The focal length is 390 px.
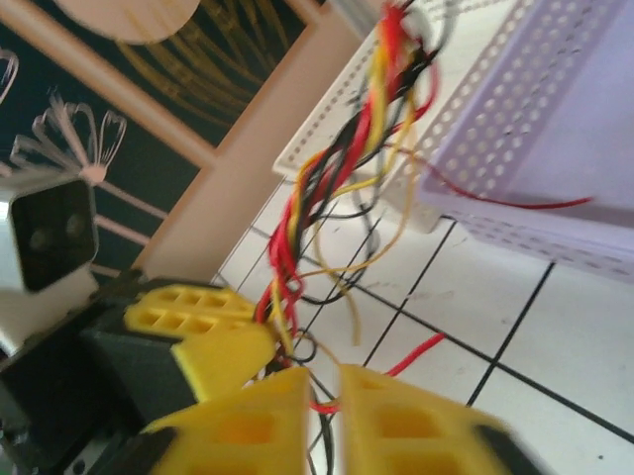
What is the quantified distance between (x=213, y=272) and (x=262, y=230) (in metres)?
0.171

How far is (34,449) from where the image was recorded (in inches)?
5.63

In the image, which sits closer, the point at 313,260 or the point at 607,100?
the point at 607,100

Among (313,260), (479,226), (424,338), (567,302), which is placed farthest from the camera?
(313,260)

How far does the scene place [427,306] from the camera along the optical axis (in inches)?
13.15

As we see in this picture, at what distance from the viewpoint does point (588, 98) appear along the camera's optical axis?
1.073 feet

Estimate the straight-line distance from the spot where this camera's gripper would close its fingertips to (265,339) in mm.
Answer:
74

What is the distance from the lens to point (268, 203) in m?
0.690

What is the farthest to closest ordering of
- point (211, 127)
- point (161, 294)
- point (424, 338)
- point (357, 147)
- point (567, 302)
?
point (211, 127)
point (424, 338)
point (567, 302)
point (161, 294)
point (357, 147)

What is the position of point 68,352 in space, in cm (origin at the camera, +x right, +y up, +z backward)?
(-10.2, -4.6, -15.9)

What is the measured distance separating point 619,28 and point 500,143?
0.523 ft

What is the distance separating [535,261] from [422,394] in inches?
10.13

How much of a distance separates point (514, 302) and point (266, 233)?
0.421 m

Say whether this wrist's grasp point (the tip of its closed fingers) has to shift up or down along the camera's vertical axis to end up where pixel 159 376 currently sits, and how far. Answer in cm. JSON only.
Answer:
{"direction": "down", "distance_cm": 1.9}

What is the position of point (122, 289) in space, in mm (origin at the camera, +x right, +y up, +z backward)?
(-95, -23, -190)

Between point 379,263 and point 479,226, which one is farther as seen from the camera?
point 379,263

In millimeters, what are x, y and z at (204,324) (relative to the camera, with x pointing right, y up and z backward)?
(-48, -35, -167)

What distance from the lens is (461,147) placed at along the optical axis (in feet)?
0.998

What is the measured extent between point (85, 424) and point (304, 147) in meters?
0.448

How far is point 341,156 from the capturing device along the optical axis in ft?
0.394

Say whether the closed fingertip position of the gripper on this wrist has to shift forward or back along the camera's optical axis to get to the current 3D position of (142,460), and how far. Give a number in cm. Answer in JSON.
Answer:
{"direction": "back", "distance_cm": 3.7}

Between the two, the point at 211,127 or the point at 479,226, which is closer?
the point at 479,226

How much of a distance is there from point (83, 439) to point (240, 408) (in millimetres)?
131

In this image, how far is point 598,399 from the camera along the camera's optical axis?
0.216m

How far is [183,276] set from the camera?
733 millimetres

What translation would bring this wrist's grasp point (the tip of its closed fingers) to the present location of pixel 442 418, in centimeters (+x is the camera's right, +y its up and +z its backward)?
(2.0, 0.4, 2.6)

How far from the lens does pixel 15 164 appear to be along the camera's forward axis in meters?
0.578
